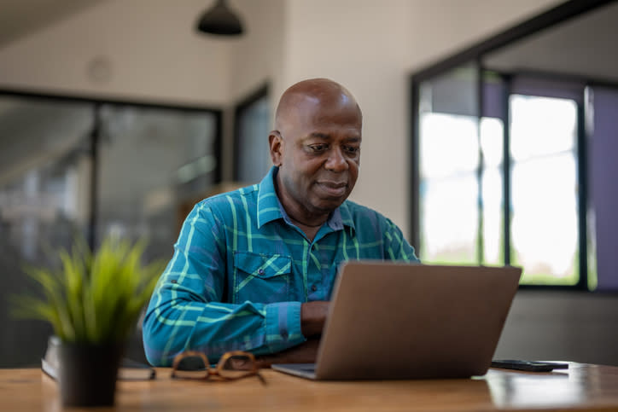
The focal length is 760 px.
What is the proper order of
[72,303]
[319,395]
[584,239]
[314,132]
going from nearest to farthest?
[72,303] < [319,395] < [314,132] < [584,239]

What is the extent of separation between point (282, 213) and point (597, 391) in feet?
3.08

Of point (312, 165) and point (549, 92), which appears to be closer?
point (312, 165)

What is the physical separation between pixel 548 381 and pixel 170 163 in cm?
567

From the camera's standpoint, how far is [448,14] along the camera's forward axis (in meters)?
5.19

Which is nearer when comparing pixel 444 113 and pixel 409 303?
pixel 409 303

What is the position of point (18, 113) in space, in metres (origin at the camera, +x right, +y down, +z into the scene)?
(-2.39, -0.76, 6.22)

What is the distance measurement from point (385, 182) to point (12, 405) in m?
4.72

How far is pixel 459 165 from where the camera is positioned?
5.18 metres

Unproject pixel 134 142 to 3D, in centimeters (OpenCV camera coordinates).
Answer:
(-152, -56, 658)

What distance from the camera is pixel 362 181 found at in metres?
5.51

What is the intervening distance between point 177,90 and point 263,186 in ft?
15.9

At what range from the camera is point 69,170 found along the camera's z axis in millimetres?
6418

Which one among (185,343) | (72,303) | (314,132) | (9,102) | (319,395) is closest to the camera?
(72,303)

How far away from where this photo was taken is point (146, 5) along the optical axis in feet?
21.5

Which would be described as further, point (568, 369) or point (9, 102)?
point (9, 102)

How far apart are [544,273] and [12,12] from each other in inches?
164

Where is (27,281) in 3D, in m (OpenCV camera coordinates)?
(-2.32, 0.63, 6.23)

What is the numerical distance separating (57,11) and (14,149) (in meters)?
1.19

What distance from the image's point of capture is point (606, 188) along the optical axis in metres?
4.64

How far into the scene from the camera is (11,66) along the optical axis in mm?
6172

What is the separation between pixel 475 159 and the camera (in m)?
5.01

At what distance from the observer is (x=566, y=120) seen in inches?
189
